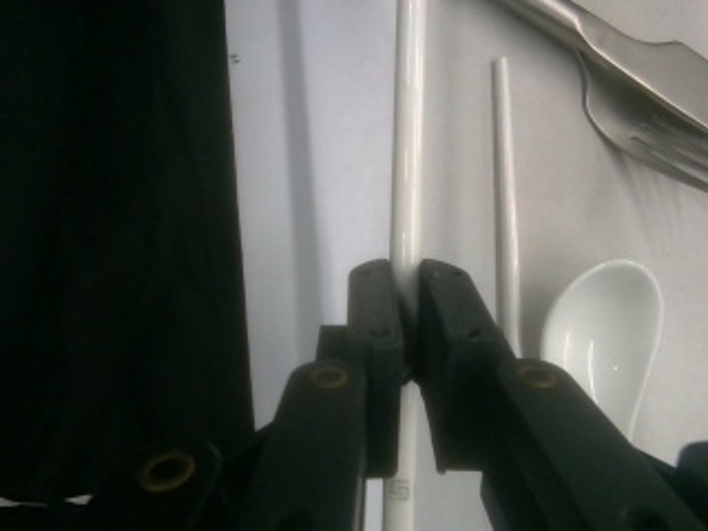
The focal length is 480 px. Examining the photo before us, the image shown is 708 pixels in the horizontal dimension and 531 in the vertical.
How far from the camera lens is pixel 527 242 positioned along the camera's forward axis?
6.33 inches

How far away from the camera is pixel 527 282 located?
0.160 metres

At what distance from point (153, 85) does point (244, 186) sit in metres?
0.052

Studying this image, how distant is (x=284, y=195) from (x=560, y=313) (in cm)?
9.0

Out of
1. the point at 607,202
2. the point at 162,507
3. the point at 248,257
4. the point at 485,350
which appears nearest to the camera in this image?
the point at 162,507

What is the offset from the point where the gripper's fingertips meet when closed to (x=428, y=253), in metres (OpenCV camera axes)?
(0.013, -0.011, 0.042)

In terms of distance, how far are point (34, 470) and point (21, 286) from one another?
71mm

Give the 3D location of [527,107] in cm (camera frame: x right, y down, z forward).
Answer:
(5.9, -5.4, 16.1)

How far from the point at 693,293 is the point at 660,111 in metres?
0.067

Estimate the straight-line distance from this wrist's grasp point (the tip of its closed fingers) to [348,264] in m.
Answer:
0.040

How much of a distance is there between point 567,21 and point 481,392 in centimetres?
13.5

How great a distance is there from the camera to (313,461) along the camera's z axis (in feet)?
0.173

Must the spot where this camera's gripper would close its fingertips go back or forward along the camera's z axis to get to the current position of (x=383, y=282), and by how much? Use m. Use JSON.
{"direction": "back", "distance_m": 0.021}

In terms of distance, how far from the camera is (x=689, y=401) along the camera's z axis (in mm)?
171

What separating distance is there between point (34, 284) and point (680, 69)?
0.741 ft

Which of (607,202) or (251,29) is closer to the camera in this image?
(251,29)

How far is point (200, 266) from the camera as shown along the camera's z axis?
0.176m

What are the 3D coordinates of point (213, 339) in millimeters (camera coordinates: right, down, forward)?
(-51, 27, 176)

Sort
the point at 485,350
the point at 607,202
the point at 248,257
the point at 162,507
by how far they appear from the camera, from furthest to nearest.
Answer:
the point at 607,202, the point at 248,257, the point at 485,350, the point at 162,507

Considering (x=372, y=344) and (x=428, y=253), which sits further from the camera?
(x=428, y=253)

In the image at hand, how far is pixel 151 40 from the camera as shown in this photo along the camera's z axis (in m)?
0.156

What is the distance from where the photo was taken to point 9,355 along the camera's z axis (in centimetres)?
16.1

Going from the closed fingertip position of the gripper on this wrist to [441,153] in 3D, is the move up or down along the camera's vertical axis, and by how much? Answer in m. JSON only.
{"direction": "up", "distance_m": 0.043}

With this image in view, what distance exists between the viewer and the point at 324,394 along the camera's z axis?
63mm

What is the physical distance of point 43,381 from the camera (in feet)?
0.556

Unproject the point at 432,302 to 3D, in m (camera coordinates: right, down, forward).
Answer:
(0.014, 0.006, 0.084)

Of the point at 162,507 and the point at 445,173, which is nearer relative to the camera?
the point at 162,507
